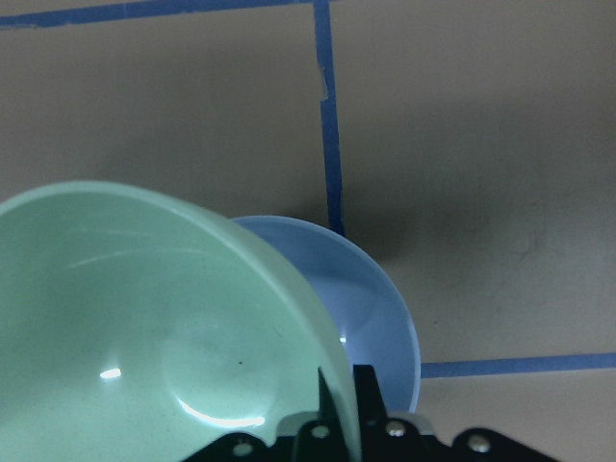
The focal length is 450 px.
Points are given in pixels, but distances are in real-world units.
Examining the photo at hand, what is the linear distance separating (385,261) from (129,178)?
0.571 feet

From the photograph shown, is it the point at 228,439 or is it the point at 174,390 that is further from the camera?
the point at 174,390

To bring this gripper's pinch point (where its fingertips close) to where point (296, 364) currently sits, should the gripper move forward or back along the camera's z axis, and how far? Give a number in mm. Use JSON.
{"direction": "forward", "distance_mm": 22}

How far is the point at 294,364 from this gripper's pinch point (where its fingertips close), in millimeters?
30

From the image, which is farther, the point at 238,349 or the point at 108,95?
the point at 108,95

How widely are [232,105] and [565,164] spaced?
212mm

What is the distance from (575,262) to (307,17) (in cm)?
22.8

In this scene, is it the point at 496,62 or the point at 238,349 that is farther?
the point at 496,62

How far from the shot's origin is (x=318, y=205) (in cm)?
28.6

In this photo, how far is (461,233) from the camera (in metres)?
0.284

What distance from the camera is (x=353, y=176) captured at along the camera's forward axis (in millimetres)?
283

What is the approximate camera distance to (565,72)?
0.899 ft

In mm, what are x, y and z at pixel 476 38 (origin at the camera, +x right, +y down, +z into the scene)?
(102, -120, 274)

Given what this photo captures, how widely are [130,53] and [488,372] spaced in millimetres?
309

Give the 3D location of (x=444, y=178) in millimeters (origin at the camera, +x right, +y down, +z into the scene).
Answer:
(84, -34, 282)

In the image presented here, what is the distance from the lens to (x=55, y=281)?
175 millimetres

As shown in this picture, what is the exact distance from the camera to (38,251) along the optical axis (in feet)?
0.540

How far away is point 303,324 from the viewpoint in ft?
0.446

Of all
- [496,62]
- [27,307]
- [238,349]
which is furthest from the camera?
[496,62]

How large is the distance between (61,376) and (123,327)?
0.030 metres

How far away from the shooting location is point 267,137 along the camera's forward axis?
284 mm

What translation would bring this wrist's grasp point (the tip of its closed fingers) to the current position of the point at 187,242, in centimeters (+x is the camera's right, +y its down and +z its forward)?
(-6.0, -5.4, 1.1)

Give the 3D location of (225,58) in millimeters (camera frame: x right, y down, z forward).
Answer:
(-53, -110, 281)

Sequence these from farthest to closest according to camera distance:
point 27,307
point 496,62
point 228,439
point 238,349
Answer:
point 496,62
point 238,349
point 27,307
point 228,439

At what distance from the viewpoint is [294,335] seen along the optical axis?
177 mm

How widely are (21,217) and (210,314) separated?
81mm

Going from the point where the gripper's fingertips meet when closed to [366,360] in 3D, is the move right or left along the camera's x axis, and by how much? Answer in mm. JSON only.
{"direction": "right", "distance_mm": 21}
